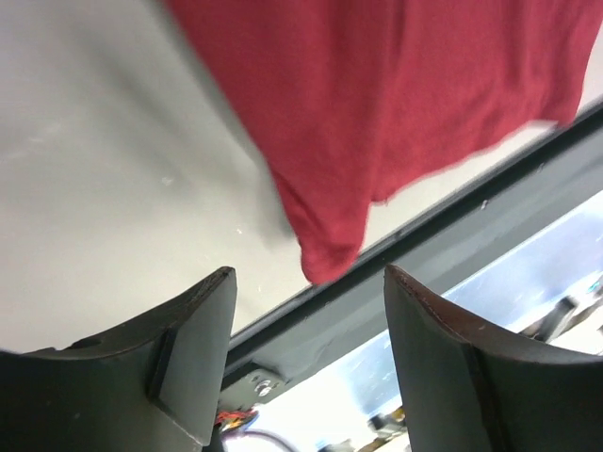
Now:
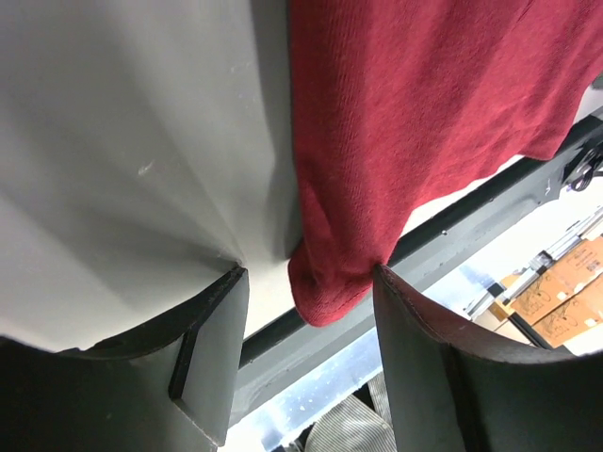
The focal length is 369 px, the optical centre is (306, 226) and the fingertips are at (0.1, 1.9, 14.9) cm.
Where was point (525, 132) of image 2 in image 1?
[526, 101]
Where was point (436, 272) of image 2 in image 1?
[496, 247]
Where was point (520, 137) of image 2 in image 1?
[522, 107]
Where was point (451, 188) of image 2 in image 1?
[440, 168]
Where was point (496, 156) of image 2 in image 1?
[490, 132]
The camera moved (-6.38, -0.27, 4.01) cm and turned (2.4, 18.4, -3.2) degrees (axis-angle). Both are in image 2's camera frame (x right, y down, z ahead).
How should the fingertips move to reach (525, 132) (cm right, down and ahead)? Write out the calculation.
Same point in image 1: (526, 101)
Lens distortion: small
Without the rotation = (526, 101) rotated by (-2.4, -18.4, 3.2) degrees = (391, 140)
Disparity in x = 391 − 525 = -134 px
Pixels from centre = 391 − 306 = 85 px
Depth = (focal length × move right − pixels from centre × move ahead) ÷ disparity = (369 × (-6.38) − 85 × 4.01) ÷ (-134) = (-2354.22 − 340.85) ÷ (-134) = -2695.07 ÷ (-134) = 20.1 cm
Right of the camera ≈ 12.1 cm
Down from the camera ≈ -5.2 cm
Offset = (right, down, depth) − fingertips = (12.1, -5.2, 20.1) − (0.1, 1.9, 14.9) = (12.0, -7.1, 5.2) cm
Between the fingers? no
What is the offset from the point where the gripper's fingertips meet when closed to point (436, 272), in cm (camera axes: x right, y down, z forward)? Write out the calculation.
Same point in image 1: (496, 247)
Lens distortion: small
Without the rotation = (496, 247) rotated by (-2.4, -18.4, 3.2) degrees = (362, 266)
Disparity in x = 362 − 436 = -74 px
Pixels from centre = 362 − 306 = 56 px
Depth = (focal length × move right − pixels from centre × move ahead) ÷ disparity = (369 × (-6.38) − 56 × 4.01) ÷ (-74) = (-2354.22 − 224.56) ÷ (-74) = -2578.78 ÷ (-74) = 34.8 cm
Right of the camera = (x − centre x) × depth ÷ focal length = (436 − 306) × 34.8 ÷ 369 = 12.3 cm
Down from the camera = (y − centre y) × depth ÷ focal length = (272 − 226) × 34.8 ÷ 369 = 4.3 cm
Offset = (right, down, depth) − fingertips = (12.3, 4.3, 34.8) − (0.1, 1.9, 14.9) = (12.2, 2.4, 19.9) cm
Between the fingers? no
